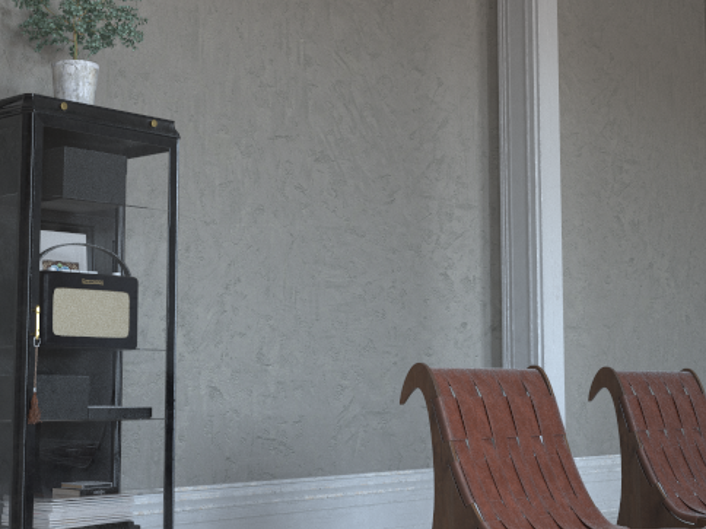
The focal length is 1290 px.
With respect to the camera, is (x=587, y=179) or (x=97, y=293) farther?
(x=587, y=179)

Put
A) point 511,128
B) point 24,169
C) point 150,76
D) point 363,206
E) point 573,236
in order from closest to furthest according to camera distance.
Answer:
1. point 24,169
2. point 150,76
3. point 363,206
4. point 511,128
5. point 573,236

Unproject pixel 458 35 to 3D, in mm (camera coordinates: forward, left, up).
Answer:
(6161, -501, 1091)

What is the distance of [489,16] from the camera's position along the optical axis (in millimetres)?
6358

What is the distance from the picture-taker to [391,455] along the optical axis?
5.59 meters

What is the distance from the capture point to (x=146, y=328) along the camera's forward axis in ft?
12.4

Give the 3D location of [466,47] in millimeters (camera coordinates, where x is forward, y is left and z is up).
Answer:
(6202, -539, 1041)

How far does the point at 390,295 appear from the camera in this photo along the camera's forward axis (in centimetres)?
565

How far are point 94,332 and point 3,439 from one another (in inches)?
15.3

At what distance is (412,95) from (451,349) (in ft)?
3.85

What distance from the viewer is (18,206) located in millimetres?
3518

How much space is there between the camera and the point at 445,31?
20.0ft

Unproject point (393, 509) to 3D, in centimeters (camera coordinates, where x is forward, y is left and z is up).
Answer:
(556, -17, -104)

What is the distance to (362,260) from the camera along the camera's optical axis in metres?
5.52

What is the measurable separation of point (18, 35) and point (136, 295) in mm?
942

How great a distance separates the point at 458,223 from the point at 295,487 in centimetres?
163

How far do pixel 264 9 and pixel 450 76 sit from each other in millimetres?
1241

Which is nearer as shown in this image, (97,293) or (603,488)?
(97,293)

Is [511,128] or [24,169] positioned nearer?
[24,169]

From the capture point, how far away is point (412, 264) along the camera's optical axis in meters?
5.78

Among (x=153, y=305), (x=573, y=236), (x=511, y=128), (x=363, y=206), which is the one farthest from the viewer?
(x=573, y=236)

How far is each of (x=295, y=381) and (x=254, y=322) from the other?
32 cm

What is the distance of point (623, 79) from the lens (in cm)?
735
